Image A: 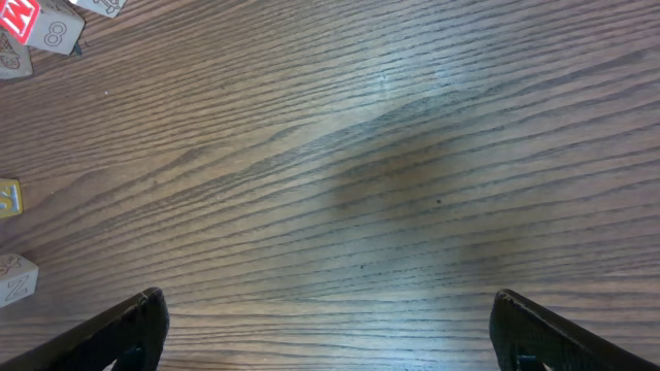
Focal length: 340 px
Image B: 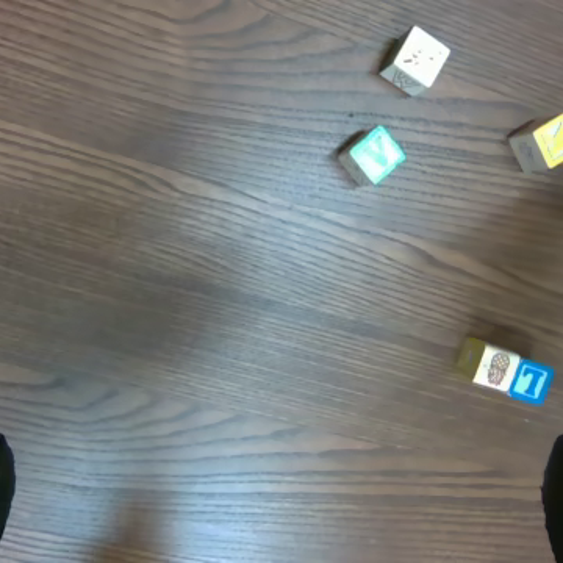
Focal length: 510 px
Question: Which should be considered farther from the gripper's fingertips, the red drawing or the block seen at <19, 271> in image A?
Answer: The block

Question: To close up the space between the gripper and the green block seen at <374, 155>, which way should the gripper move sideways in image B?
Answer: Right

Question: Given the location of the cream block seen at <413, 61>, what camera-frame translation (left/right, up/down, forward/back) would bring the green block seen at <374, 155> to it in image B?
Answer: Right by 25 millimetres / up by 62 millimetres / back by 4 millimetres

